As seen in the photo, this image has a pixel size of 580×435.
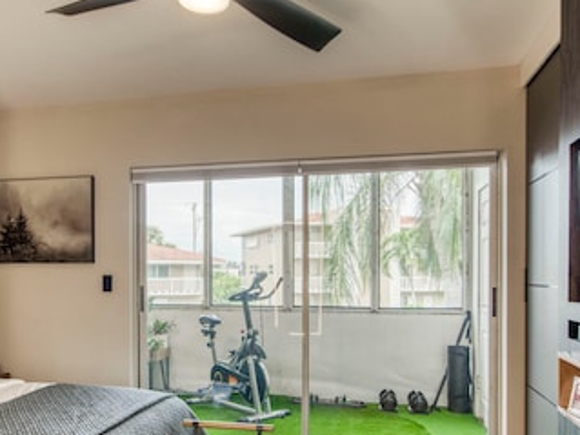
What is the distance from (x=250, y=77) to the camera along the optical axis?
11.3 ft

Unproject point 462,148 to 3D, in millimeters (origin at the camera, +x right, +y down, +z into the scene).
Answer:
(1031, -401, 3425)

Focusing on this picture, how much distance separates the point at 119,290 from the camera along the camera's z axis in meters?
3.70

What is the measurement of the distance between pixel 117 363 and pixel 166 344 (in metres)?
0.38

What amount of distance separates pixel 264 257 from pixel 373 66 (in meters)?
1.40

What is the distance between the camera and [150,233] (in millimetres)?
3827

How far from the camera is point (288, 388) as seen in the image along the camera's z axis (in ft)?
11.8

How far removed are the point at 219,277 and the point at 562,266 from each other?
7.36 ft

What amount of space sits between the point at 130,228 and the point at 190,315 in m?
0.77

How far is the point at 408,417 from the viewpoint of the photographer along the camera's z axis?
12.0 feet

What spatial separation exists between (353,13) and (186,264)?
2.03m

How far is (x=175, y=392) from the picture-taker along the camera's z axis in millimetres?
3803

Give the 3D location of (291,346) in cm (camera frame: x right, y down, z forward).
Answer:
(0, 91, 363)

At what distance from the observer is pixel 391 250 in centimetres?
365

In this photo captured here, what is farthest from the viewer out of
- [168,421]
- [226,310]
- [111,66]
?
[226,310]

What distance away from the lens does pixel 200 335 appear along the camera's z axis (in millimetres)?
3800

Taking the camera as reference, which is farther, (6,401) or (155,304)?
(155,304)

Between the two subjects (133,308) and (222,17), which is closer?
(222,17)

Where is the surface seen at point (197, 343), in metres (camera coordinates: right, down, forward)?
(-0.70, 0.94, 3.81)

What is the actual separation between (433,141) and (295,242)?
1080 mm

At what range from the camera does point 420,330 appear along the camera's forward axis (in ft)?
11.9

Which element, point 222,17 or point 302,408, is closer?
point 222,17

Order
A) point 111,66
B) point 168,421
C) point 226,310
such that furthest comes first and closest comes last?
point 226,310 → point 111,66 → point 168,421
